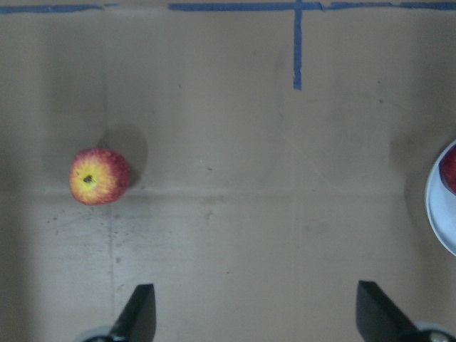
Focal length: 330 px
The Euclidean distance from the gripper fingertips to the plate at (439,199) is 37.4 cm.
